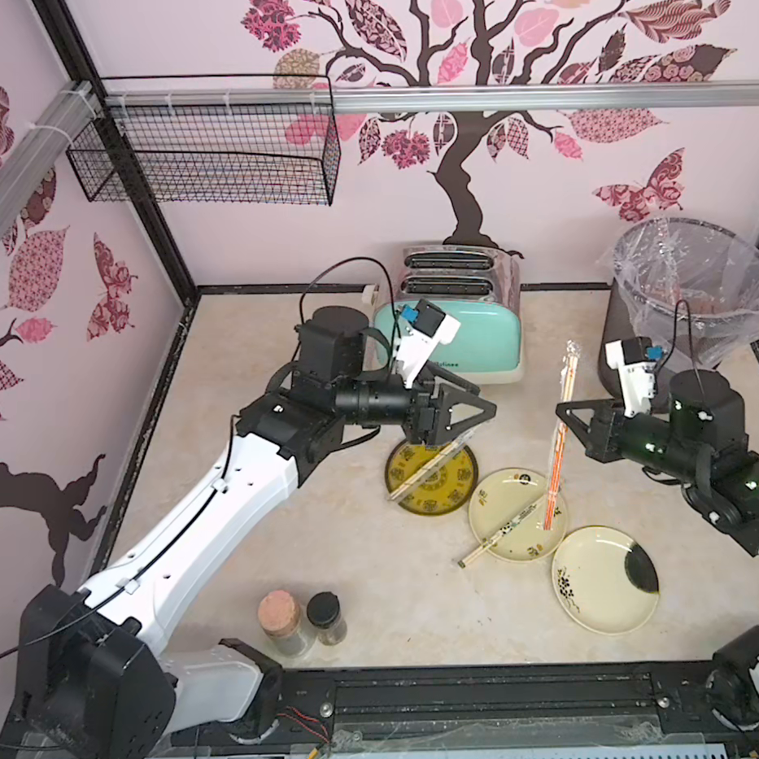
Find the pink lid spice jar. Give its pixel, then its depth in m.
(280, 612), 0.726 m
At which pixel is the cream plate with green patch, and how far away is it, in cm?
(604, 580), 85.9 cm
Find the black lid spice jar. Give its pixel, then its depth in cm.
(324, 607), 73.9 cm
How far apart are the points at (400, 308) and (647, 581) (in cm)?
54.5
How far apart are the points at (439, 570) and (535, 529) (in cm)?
15.7
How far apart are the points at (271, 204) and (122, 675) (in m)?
0.670
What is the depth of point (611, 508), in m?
0.927
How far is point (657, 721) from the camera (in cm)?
74.3
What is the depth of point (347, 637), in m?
0.812
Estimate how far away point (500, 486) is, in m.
0.920
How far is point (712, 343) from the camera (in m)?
0.883
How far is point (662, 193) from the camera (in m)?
1.137
